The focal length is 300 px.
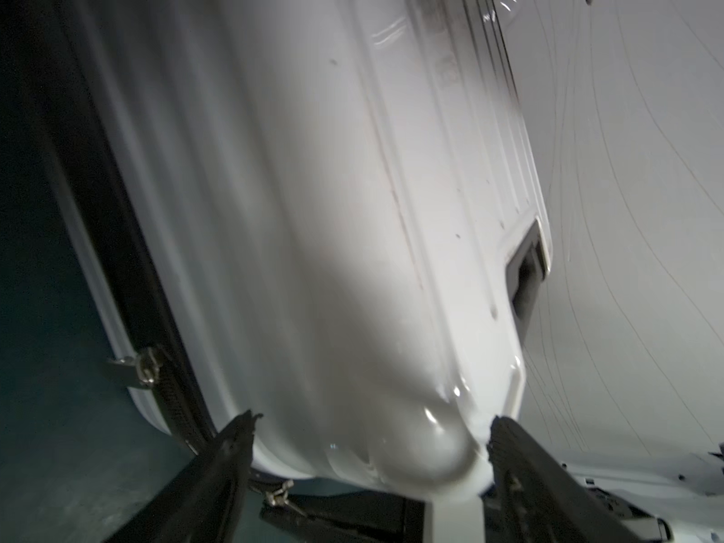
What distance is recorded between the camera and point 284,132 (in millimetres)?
70

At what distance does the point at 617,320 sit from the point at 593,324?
0.042m

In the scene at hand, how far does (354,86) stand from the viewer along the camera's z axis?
72mm

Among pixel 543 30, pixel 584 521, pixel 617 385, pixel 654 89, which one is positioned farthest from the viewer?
pixel 617 385

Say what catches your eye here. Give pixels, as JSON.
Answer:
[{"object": "zipper track", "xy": [169, 400]}]

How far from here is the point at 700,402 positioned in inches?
21.91

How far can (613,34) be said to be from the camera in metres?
0.494

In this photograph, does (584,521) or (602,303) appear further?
(602,303)

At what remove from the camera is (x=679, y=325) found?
539mm

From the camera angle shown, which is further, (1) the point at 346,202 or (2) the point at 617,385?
(2) the point at 617,385

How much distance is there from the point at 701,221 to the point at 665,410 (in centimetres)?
35.6

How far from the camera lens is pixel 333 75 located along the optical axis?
7.0 centimetres

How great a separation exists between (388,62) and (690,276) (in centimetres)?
72.4

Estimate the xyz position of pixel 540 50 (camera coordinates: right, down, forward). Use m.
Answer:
(0.337, -0.389, 0.550)

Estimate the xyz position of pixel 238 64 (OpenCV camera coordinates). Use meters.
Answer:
(-0.028, -0.044, 0.069)

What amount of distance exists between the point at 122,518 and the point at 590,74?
31.66 inches

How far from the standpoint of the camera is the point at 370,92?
0.075 meters

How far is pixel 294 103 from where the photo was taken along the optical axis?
69 millimetres
